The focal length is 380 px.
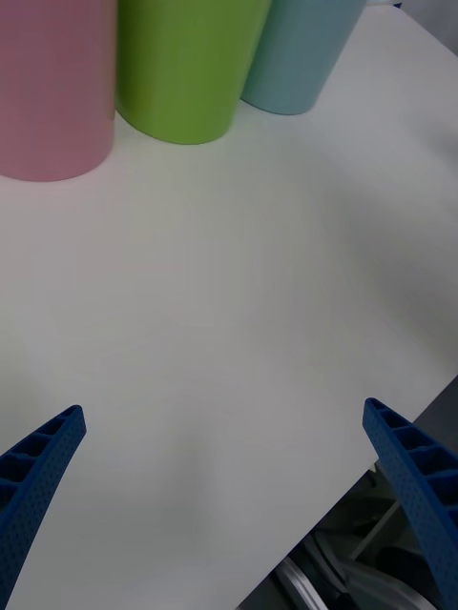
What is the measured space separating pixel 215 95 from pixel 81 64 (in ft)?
0.525

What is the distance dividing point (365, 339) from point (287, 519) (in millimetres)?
191

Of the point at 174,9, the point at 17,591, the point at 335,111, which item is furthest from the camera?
the point at 335,111

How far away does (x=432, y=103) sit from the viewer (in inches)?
25.19

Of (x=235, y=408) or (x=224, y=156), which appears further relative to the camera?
(x=224, y=156)

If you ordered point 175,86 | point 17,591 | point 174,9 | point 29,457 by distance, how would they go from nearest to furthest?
point 29,457 < point 17,591 < point 174,9 < point 175,86

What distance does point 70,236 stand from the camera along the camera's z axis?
342mm

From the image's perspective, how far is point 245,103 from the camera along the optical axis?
51.5 centimetres

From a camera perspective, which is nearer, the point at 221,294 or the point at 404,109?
the point at 221,294

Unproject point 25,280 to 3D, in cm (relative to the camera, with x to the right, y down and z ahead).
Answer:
(-16.9, -2.2, 31.1)

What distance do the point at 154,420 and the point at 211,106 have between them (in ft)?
1.089

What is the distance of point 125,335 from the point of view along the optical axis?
31.7cm

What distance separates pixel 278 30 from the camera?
41.7 cm

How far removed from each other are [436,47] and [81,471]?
965 millimetres

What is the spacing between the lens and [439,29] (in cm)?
84.5

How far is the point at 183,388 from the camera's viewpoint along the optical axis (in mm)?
312

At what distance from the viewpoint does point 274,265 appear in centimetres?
39.7

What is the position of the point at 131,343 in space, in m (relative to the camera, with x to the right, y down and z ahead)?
(-0.081, 0.031, 0.315)

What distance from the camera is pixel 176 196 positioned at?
1.321ft

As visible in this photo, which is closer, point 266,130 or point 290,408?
point 290,408

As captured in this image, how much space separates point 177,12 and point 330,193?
25.9 cm

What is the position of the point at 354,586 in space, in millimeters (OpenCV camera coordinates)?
(131, 288, 382)

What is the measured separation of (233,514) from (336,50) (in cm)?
52.1
